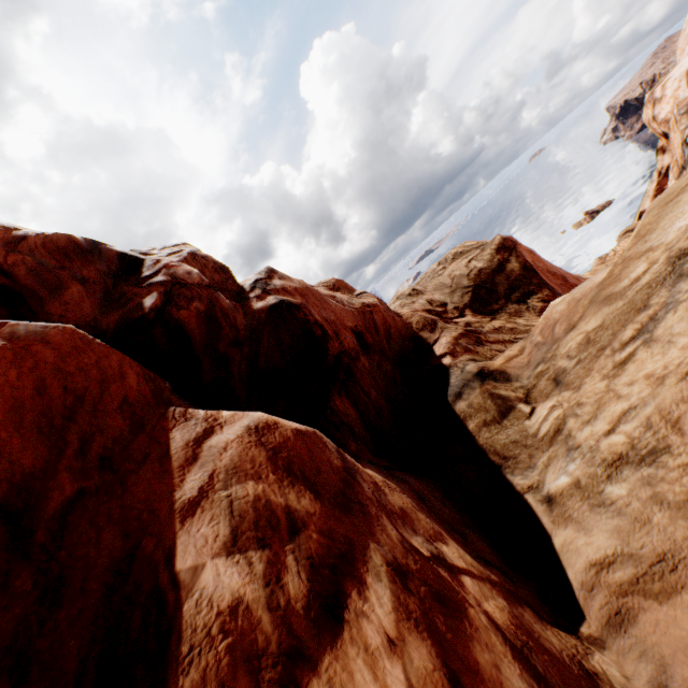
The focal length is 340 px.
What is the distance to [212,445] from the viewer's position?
4.18 metres

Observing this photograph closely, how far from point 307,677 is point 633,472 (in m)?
4.78

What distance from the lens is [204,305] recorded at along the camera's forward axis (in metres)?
7.99

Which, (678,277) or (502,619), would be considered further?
(678,277)

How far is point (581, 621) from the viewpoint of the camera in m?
4.49

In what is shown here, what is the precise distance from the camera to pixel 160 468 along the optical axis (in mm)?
3896

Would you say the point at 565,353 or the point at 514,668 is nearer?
the point at 514,668

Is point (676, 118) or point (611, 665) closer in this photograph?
point (611, 665)

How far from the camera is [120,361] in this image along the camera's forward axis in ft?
15.5

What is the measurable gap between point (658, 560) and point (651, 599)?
1.37 ft

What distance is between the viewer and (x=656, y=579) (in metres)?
3.90

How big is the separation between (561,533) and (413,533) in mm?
2701

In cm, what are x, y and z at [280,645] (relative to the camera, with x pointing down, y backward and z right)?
(216, -246, -46)

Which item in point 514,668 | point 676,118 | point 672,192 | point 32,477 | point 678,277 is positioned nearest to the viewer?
point 514,668

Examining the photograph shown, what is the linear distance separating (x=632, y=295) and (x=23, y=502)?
29.6 feet

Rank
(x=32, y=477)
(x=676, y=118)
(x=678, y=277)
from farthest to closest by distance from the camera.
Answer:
(x=676, y=118), (x=678, y=277), (x=32, y=477)

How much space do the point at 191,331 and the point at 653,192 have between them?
85.2 metres

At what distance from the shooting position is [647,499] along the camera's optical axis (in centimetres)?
434

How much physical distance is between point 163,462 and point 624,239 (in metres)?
39.8

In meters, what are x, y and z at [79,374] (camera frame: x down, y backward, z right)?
(0.37, -4.17, -3.21)

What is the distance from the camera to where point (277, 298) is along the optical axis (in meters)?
9.30

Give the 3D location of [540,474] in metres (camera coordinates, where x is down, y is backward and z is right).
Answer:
(2.44, -6.42, 3.66)

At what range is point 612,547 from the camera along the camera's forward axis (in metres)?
4.51
